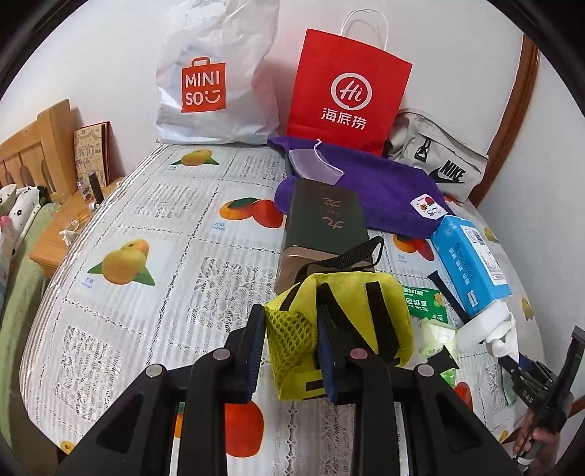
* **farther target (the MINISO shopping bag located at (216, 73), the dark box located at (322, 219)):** the MINISO shopping bag
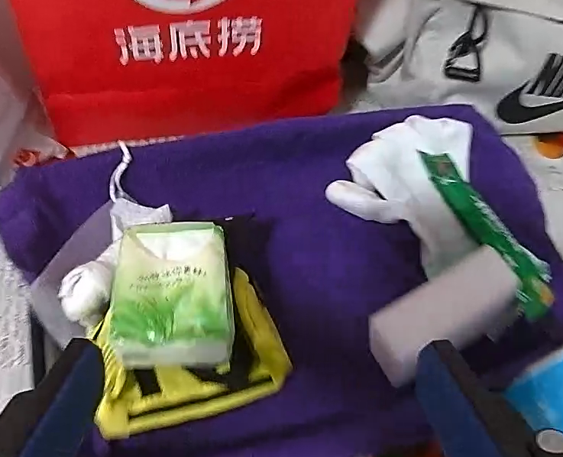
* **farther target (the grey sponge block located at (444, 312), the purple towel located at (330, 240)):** the purple towel
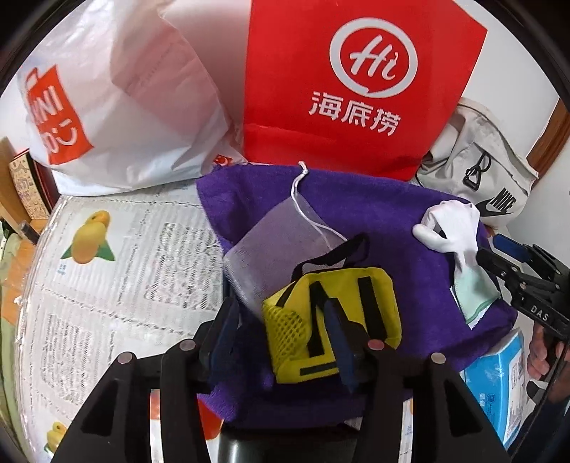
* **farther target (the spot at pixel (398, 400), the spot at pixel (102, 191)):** the spot at pixel (102, 191)
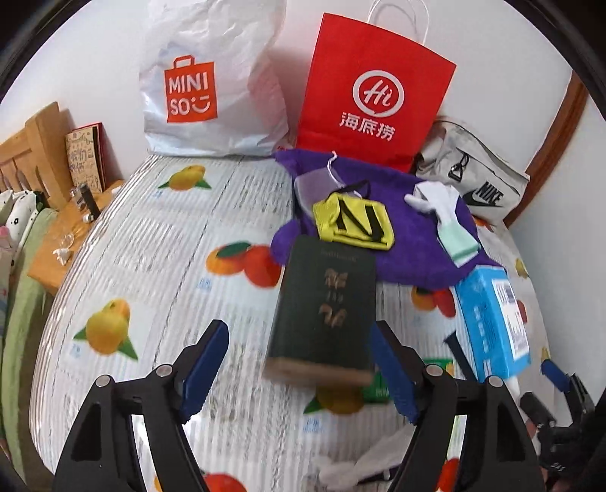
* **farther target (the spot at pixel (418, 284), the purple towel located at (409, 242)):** the purple towel located at (409, 242)
